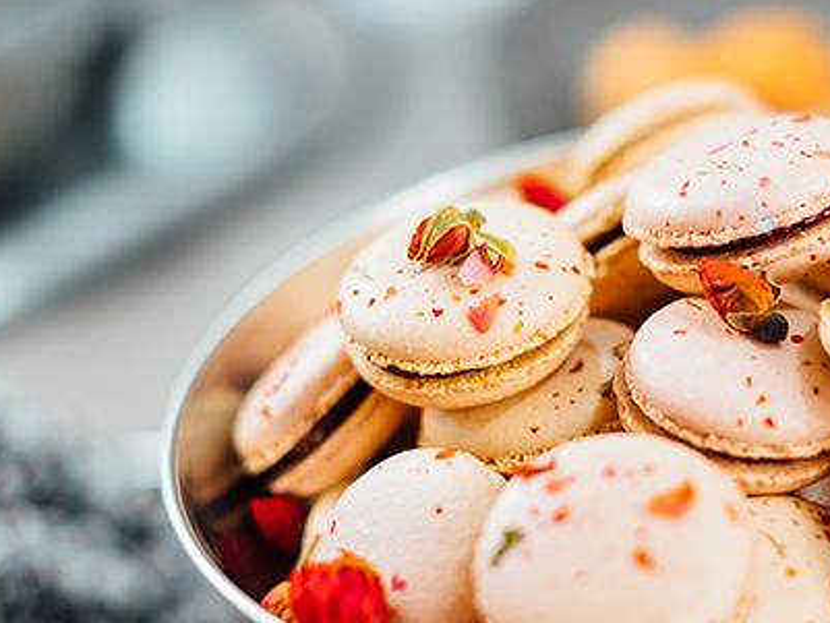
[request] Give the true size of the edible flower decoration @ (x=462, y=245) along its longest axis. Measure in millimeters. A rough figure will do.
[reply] 19 mm
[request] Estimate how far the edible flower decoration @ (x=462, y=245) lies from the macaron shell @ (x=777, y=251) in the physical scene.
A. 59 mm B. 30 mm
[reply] A.
